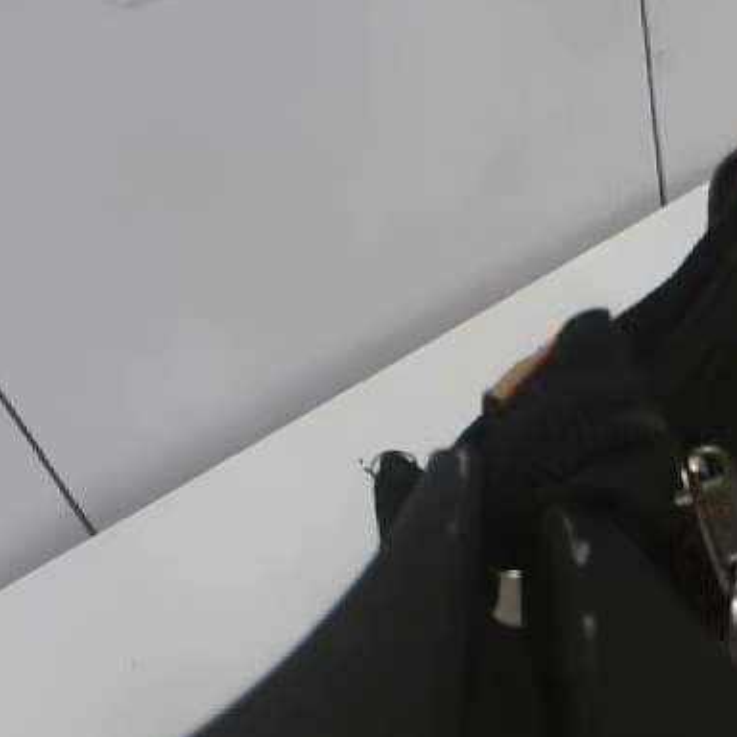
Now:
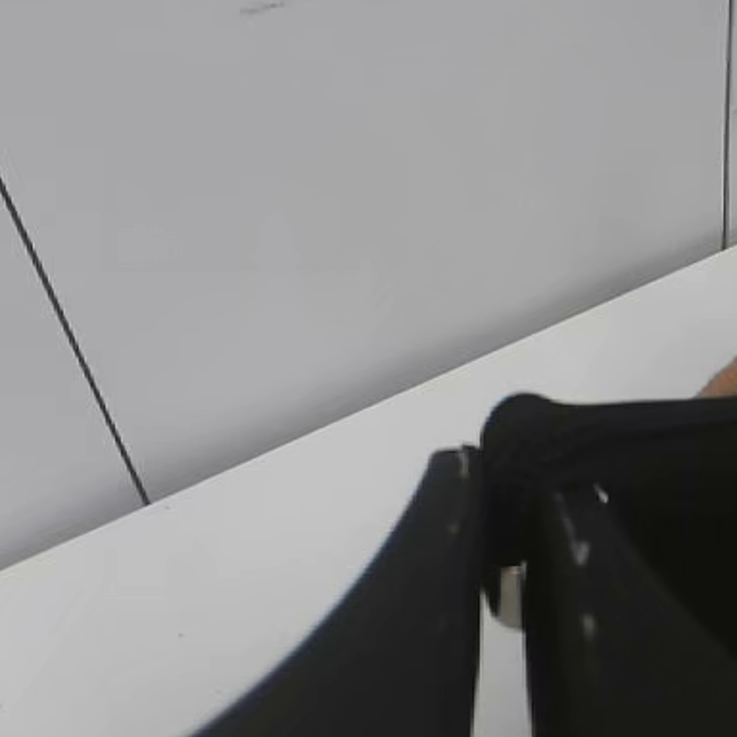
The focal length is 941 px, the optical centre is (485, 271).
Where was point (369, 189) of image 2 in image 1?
[283, 179]
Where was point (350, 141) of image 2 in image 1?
[254, 131]
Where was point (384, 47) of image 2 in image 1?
[276, 28]
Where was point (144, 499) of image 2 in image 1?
[90, 530]
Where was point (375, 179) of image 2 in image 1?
[287, 169]
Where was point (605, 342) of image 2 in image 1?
[551, 308]
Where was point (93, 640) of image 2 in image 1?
[46, 684]
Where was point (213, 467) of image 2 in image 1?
[160, 488]
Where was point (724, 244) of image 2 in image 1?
[663, 199]
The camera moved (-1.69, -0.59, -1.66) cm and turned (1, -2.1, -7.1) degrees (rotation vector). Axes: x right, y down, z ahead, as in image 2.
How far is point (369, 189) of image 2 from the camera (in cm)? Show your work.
Same point in image 1: (283, 179)
Lens distortion: small
Without the rotation = (283, 179) rotated by (-1, 2.1, 7.1) degrees = (331, 174)
Shift in x = 331 - 369 = -38 px
Pixels from centre = 331 - 485 = -154 px
Depth = (focal length * move right - pixels from centre * move ahead) / shift = (941 * (-1.69) - (-154) * (-1.66)) / (-38) = (-1590.29 - 255.64) / (-38) = -1845.93 / (-38) = 48.6 cm
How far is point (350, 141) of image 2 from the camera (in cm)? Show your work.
Same point in image 1: (254, 131)
Lens distortion: small
Without the rotation = (254, 131) rotated by (-1, 2.1, 7.1) degrees = (309, 124)
Shift in x = 309 - 350 = -41 px
Pixels from centre = 309 - 485 = -176 px
Depth = (focal length * move right - pixels from centre * move ahead) / shift = (941 * (-1.69) - (-176) * (-1.66)) / (-41) = (-1590.29 - 292.16) / (-41) = -1882.45 / (-41) = 45.9 cm
